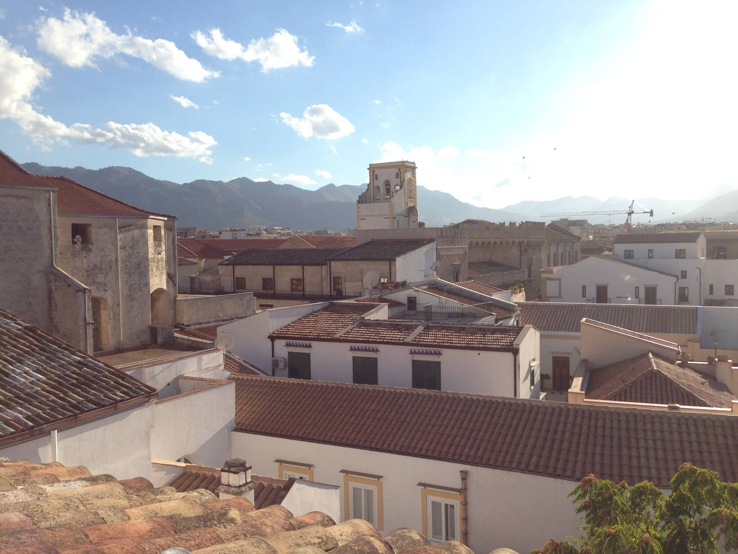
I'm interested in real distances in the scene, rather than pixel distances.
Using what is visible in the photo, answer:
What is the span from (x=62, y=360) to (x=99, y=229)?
13916 millimetres

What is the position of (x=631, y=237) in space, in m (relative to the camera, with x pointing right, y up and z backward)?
(22.78, 3.39, -49.03)

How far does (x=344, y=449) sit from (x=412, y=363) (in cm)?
536

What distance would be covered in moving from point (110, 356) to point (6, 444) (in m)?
15.2

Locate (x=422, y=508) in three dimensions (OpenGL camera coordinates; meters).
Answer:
(1.17, -5.08, -12.38)

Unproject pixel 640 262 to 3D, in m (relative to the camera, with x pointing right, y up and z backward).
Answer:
(22.68, 1.24, -47.16)

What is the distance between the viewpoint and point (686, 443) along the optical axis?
11539mm

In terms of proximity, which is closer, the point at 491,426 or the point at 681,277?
the point at 491,426

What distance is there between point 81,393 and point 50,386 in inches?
16.3

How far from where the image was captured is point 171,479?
11.0m

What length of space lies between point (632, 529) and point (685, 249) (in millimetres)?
46967

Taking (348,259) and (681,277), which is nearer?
(348,259)

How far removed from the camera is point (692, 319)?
27438mm

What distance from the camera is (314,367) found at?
19.9 metres

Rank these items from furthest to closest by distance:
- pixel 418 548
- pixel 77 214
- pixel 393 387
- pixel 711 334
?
pixel 711 334 > pixel 77 214 > pixel 393 387 > pixel 418 548

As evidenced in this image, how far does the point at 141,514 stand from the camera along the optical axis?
445 cm

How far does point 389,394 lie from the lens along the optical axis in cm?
1512

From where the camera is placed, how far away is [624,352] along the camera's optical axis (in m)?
22.0

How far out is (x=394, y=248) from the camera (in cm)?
3444

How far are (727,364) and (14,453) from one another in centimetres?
2109

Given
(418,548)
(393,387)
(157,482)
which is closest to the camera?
(418,548)

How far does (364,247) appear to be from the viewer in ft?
117
